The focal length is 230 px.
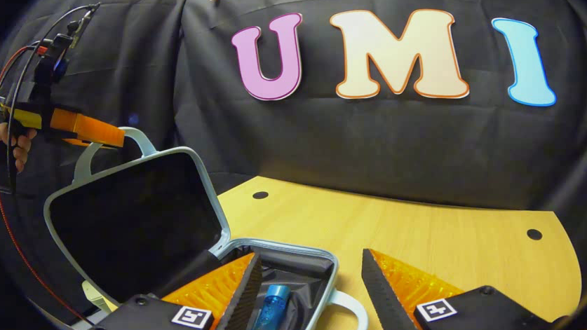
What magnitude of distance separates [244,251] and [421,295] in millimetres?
383

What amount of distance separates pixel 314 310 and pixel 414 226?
365 millimetres

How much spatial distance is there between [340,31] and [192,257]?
72.6cm

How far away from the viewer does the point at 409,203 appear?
23.92 inches

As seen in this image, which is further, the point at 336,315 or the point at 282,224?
the point at 282,224

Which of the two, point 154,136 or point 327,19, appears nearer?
point 327,19

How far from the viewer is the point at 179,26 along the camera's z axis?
785 millimetres

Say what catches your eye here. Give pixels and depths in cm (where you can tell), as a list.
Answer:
- lid [139,218]
- blue bottle [268,314]: 27.3 cm
- suitcase [189,253]: 34.2 cm
- counter [455,232]: 43.6 cm

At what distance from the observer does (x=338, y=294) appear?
294 millimetres

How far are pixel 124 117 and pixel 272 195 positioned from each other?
70.1 cm

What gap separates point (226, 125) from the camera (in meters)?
0.852

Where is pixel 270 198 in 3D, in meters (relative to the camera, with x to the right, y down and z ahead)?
(-0.076, 0.125, 0.724)

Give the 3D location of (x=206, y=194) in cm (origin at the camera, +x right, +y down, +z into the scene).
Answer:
(-16.2, 6.2, 39.4)

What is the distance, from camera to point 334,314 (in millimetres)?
284

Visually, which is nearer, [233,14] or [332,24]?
[332,24]

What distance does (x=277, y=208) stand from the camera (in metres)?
0.660

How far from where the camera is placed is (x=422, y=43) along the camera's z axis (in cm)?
44.8

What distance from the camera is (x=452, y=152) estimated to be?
1.648 feet
